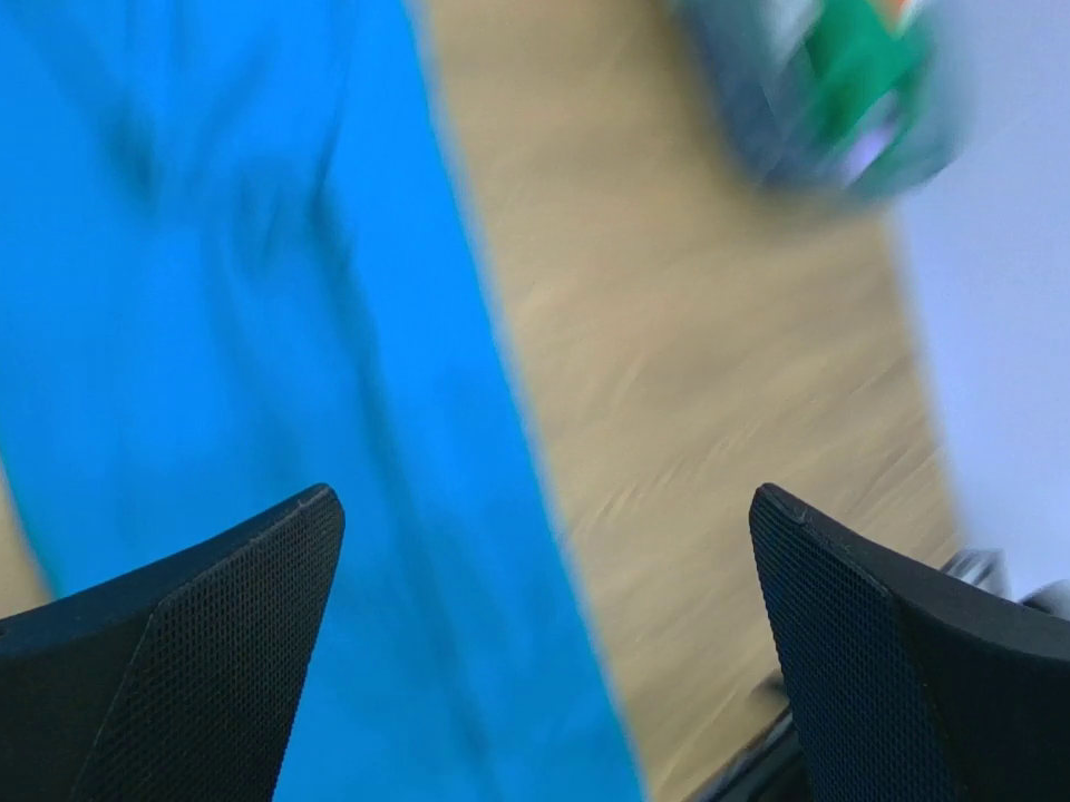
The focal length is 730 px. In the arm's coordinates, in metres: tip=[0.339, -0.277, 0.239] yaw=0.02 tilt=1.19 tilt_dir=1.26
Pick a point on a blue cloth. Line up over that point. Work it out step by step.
Blue cloth: pixel (164, 154)
Spot straight below the gripper: (248, 532)
Offset right in the image: about -0.050 m
Offset up in the image: about 0.162 m
Image right, in the arm's axes = (cos(yaw), sin(yaw)) = (cos(0.02), sin(0.02)) = (1.000, 0.020)
Image up, in the arm's axes = (-sin(yaw), cos(yaw)) = (-0.020, 1.000)
Move = offset right * image right + offset up * image up = -0.050 * (1.000, 0.020) + 0.162 * (-0.020, 1.000) = (-0.053, 0.161) m
Target = tip + move = (0.339, -0.277) + (-0.053, 0.161) = (0.286, -0.116) m
Distance to move = sqrt((-0.053)^2 + 0.161^2) = 0.169 m
Already lined up (within 0.02 m)? 0.169 >= 0.02, so no
